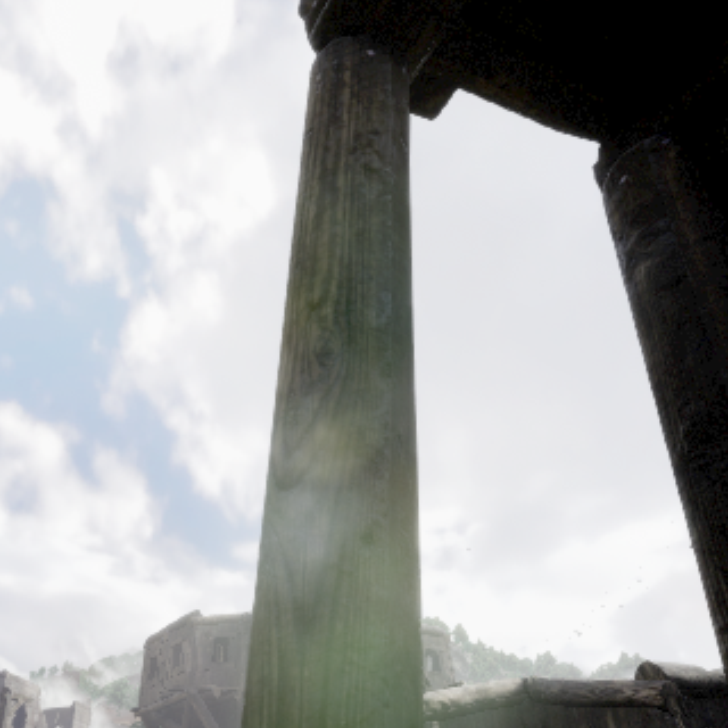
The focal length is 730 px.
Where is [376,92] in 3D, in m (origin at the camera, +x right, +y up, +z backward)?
(0.02, 1.03, -2.88)

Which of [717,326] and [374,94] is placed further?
[717,326]

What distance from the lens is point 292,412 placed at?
2.12 m

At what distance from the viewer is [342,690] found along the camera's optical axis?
1.66 meters

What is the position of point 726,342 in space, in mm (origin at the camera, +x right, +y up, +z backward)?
(1566, 82, -3465)

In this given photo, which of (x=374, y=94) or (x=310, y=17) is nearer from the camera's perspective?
(x=374, y=94)

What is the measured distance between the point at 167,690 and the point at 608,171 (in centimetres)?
2831

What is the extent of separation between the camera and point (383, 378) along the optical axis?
85.8 inches

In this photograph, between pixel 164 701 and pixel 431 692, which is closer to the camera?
pixel 431 692

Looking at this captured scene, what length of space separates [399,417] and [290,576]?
582 millimetres

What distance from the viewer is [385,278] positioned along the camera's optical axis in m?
2.39

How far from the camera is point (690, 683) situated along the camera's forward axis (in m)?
10.4

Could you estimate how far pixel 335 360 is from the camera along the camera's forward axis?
2.18m

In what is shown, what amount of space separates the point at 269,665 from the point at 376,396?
804 mm

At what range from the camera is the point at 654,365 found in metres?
3.70

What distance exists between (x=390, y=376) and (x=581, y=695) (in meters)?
10.5

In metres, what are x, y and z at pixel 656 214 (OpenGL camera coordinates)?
(1.44, 0.74, -3.97)

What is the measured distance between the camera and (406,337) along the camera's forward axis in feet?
7.72

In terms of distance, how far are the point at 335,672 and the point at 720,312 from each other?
267cm

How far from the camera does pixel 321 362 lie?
2.18m

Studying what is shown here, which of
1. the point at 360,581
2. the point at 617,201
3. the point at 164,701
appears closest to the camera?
the point at 360,581

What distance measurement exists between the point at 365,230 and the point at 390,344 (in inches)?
17.5

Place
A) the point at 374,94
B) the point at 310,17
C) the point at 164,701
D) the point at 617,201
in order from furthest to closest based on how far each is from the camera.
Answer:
the point at 164,701, the point at 617,201, the point at 310,17, the point at 374,94
